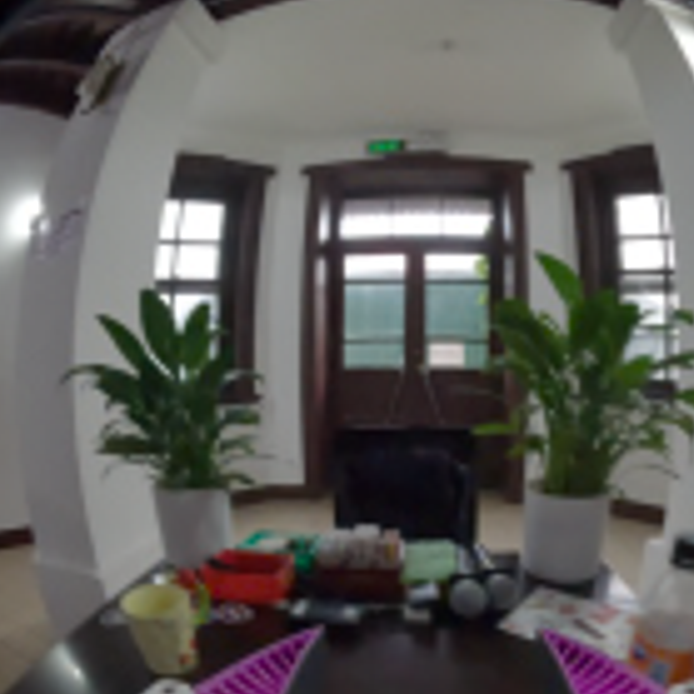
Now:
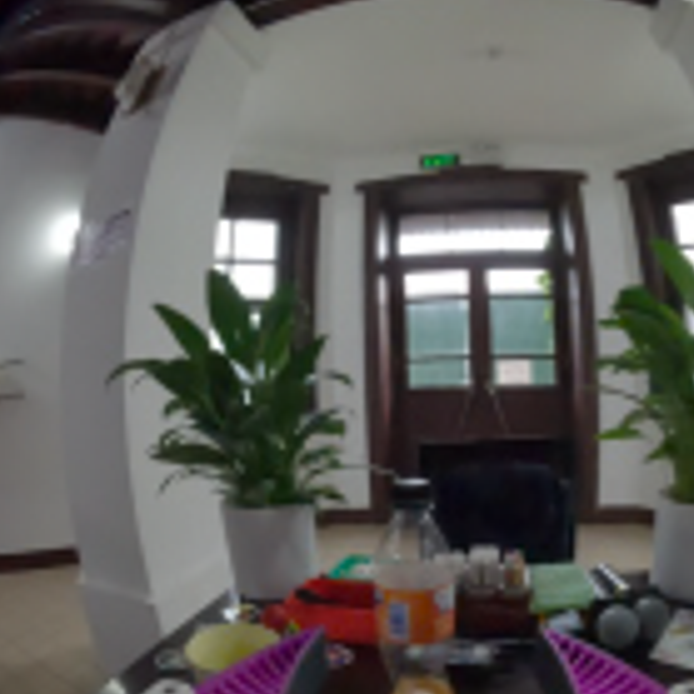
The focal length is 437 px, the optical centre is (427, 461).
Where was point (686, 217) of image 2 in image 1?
[629, 209]
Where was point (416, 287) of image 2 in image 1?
[356, 268]
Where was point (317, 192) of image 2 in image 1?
[263, 174]
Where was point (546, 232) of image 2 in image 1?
[487, 218]
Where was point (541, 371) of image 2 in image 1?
[473, 355]
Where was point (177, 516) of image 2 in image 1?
[119, 496]
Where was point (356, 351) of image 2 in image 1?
[293, 332]
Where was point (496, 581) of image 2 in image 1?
[375, 555]
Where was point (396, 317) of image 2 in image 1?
[334, 298]
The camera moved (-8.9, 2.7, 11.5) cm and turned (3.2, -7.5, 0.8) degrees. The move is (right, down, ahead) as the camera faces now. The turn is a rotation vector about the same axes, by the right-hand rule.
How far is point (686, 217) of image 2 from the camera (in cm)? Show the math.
Match in image 1: (629, 209)
Lens distortion: too large to triangulate
Depth ≈ 270.0 cm
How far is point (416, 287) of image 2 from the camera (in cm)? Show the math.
Match in image 1: (356, 268)
Lens distortion: too large to triangulate
Depth ≈ 374.5 cm
